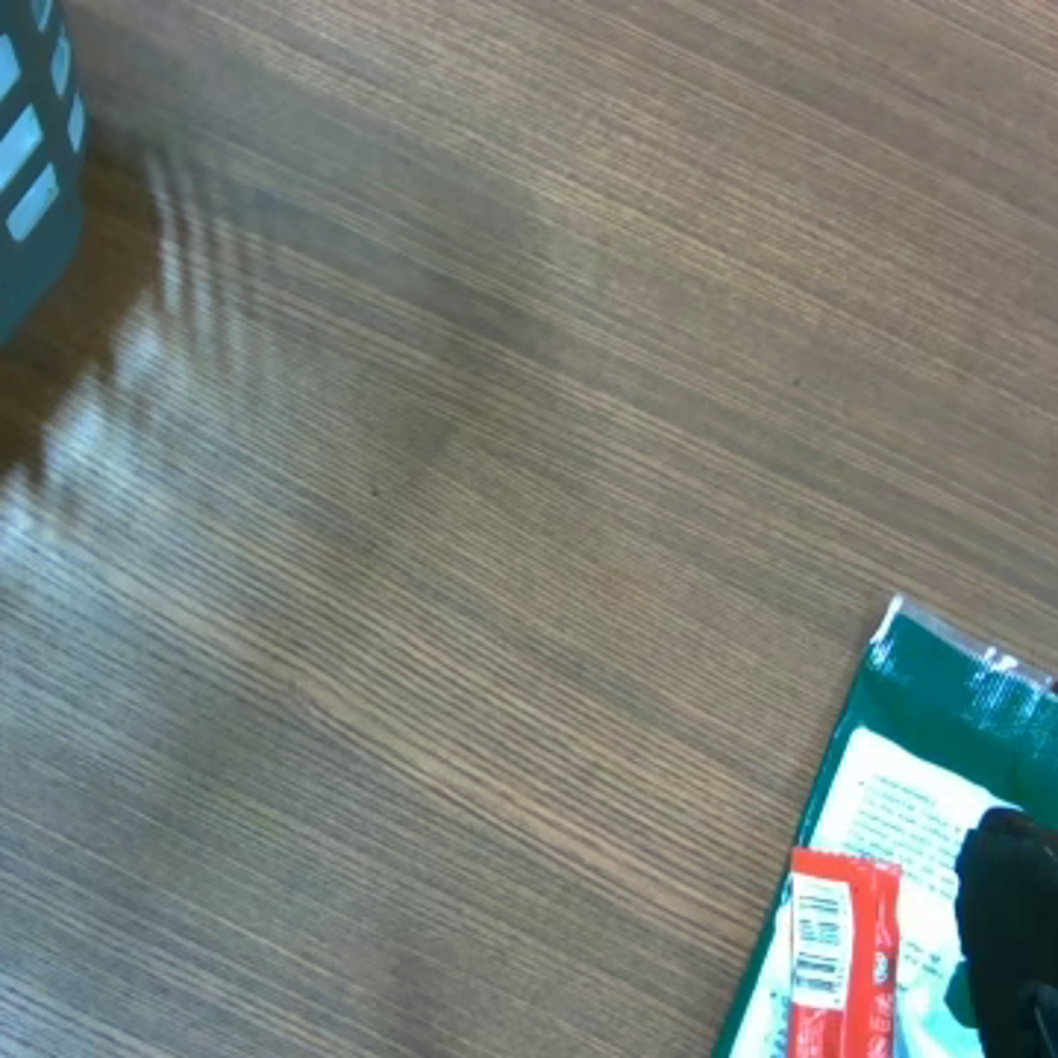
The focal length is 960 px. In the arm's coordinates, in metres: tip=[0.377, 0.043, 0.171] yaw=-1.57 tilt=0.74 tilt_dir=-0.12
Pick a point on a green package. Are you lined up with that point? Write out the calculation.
Green package: at (971, 736)
Where the gripper would land if it went straight down: (398, 828)
Error right in the picture ≈ 0.176 m
Error up in the picture ≈ 0.028 m
Picture right, in the arm's axes = (cos(yaw), sin(yaw)) = (cos(-1.57), sin(-1.57)) = (0.001, -1.000)
Picture up, in the arm's axes = (-sin(yaw), cos(yaw)) = (1.000, 0.001)
Move = error right × picture right + error up × picture up = 0.176 × (0.001, -1.000) + 0.028 × (1.000, 0.001) = (0.028, -0.176) m
Goal = tip + move = (0.377, 0.043) + (0.028, -0.176) = (0.405, -0.133) m
Distance to move = √(0.028² + (-0.176)²) = 0.178 m
Lined up (within 0.02 m)? 0.178 ≥ 0.02, so no
